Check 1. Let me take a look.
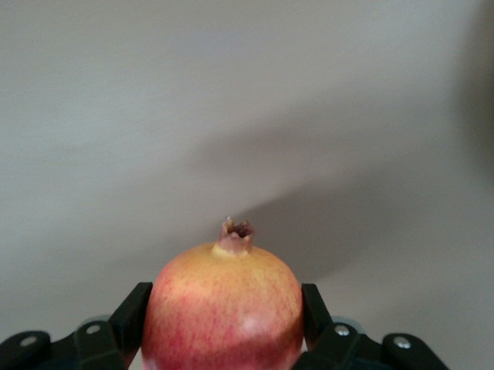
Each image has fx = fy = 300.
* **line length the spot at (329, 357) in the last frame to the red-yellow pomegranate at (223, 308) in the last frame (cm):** 3.9
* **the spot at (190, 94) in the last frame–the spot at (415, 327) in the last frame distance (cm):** 27.5
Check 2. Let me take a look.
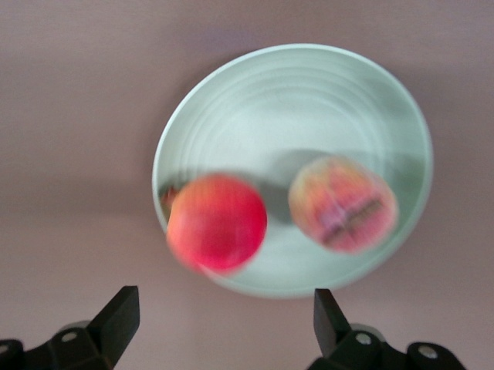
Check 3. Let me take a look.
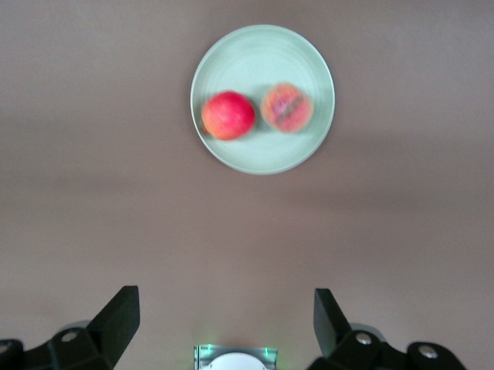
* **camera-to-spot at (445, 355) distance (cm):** 9.3
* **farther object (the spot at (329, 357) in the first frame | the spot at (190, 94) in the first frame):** spot at (190, 94) in the first frame
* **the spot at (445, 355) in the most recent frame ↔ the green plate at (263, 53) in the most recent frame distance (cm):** 45.3
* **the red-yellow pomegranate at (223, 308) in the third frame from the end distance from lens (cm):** 11.0
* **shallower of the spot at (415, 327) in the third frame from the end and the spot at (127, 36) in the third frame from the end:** spot at (127, 36) in the third frame from the end
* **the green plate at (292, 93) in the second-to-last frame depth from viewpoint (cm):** 23.5
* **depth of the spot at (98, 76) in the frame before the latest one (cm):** 22.8
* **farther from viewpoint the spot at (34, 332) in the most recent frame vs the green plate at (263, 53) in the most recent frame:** spot at (34, 332) in the most recent frame
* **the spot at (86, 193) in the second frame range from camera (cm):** 27.0
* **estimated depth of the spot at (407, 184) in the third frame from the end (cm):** 23.6
